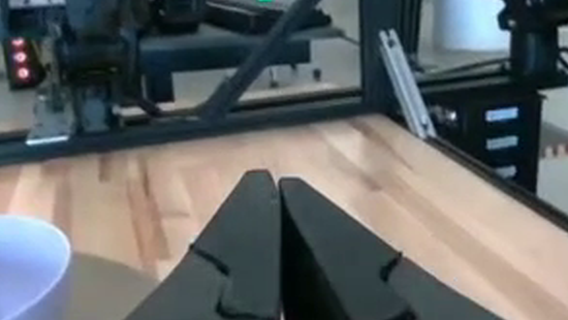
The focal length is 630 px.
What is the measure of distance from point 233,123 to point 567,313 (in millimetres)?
329

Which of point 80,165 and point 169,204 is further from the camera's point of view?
point 80,165

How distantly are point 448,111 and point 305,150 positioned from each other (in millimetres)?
170

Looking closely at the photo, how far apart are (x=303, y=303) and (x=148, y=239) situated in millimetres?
348

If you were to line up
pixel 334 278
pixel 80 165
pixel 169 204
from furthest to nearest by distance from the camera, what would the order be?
pixel 80 165, pixel 169 204, pixel 334 278

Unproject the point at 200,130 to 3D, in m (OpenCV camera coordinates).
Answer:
(-0.079, -0.028, 0.584)

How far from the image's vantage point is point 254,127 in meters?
0.588

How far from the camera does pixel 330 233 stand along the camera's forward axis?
0.084 meters

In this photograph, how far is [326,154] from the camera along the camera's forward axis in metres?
0.530

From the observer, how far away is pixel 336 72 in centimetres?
71.0

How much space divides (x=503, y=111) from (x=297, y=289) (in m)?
0.580

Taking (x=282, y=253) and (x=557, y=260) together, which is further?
(x=557, y=260)

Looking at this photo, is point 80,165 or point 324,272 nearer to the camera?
point 324,272

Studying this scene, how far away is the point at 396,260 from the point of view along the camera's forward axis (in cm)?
7.8

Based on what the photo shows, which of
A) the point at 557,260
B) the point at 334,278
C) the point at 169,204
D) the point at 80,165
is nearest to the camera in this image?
the point at 334,278

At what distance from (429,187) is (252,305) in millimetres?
425

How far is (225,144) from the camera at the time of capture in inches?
21.77

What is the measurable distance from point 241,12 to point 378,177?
0.324 m

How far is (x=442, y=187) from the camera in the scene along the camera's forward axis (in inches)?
18.70

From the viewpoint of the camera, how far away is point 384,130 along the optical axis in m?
0.568

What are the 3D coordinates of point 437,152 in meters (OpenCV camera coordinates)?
(0.122, -0.008, 0.523)

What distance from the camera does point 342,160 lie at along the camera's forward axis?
0.521 m

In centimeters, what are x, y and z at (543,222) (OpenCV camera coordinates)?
(16.7, 3.9, 42.9)
